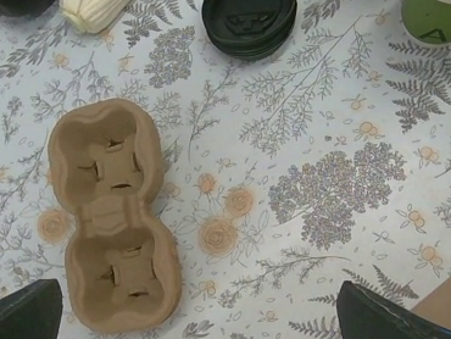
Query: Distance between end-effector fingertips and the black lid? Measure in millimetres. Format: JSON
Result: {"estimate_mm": 407}
